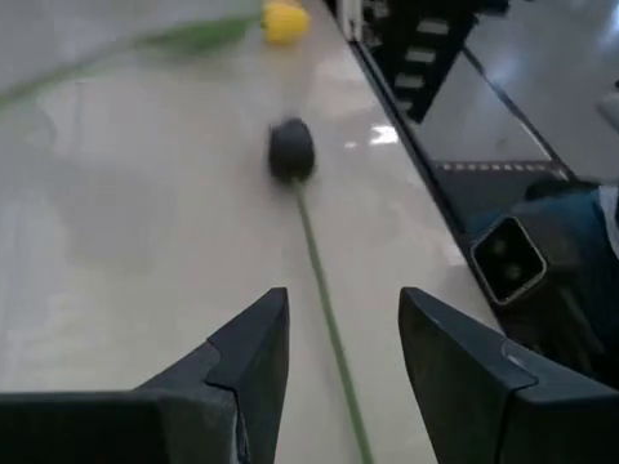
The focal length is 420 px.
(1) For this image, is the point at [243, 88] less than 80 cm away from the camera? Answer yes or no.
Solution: Yes
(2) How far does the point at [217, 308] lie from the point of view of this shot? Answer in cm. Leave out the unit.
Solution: 21.9
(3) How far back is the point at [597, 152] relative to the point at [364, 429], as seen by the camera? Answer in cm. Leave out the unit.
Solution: 158.8
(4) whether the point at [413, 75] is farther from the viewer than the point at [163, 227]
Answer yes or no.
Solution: Yes
